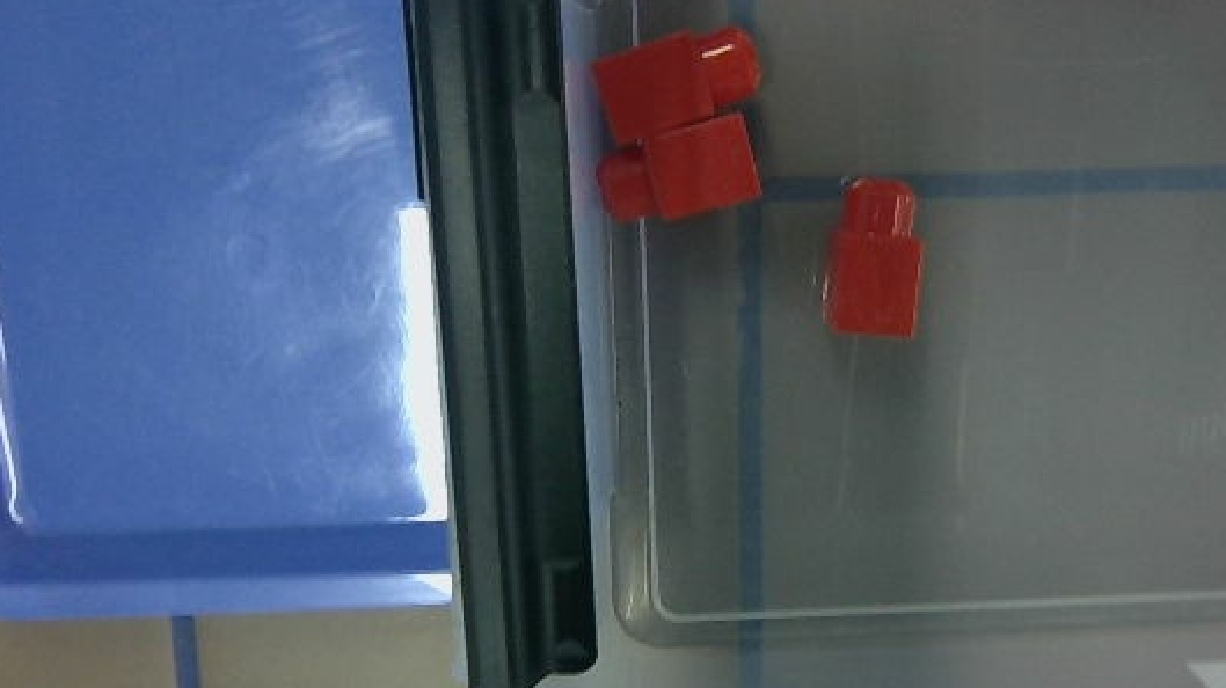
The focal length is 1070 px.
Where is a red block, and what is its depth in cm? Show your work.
Pixel: (872, 279)
Endpoints: (868, 335), (882, 182)
Size in pixels = √((882 − 868)² + (335 − 182)²) = 154 px
Physical size ≈ 5.7 cm
Distance = focal length × physical size / size in pixels = 1070 × 5.7 / 154 = 39.6 cm
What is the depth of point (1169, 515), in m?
0.46
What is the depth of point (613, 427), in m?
0.44
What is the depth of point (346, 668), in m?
0.46
